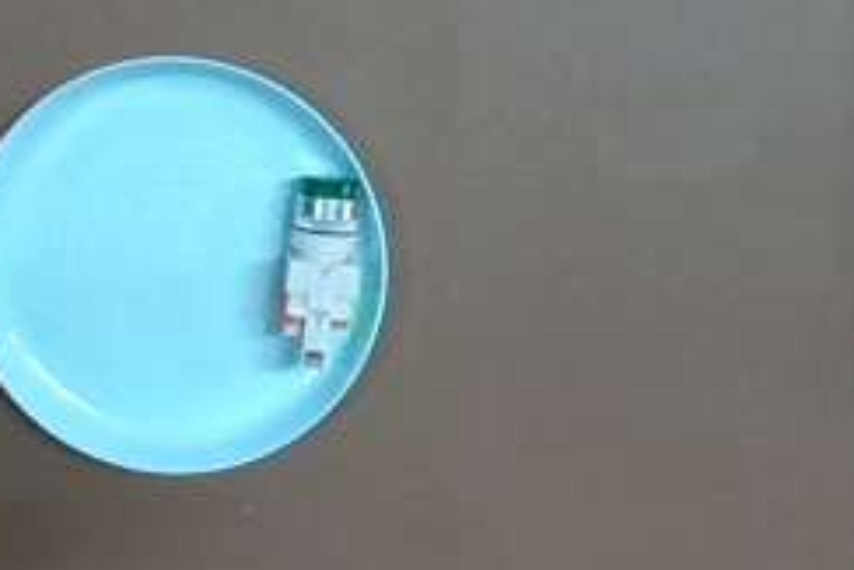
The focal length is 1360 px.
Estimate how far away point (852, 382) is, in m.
0.617
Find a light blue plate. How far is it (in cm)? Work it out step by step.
Position in the image: (131, 204)
Opposite edges: (175, 57), (175, 473)
Size in pixels = 473 - 57 = 416 px
True size ≈ 18.3 cm
Distance = focal length · true size / size in pixels = 1360 · 18.3 / 416 = 59.8 cm
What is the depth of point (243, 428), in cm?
60.9
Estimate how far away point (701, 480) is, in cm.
62.5
